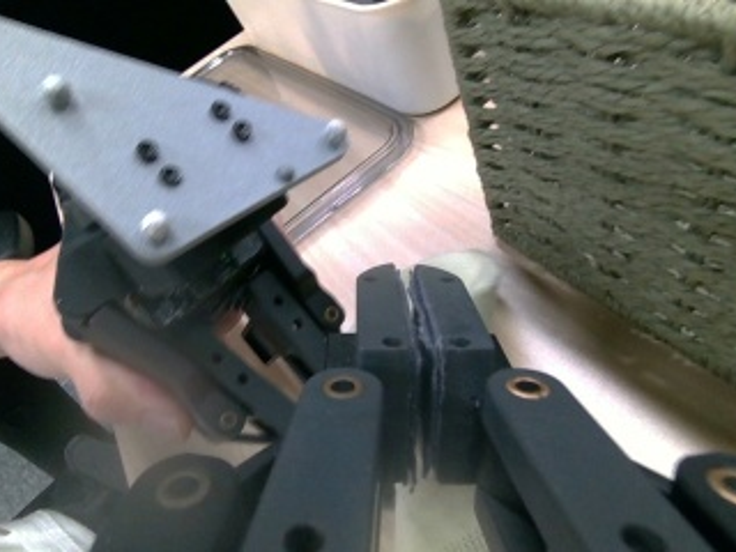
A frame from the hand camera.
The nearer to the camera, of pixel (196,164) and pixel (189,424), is pixel (196,164).
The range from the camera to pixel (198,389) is 14.8 cm.
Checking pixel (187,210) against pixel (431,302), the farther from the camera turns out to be pixel (187,210).
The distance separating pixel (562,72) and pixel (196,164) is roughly 9.9 cm.
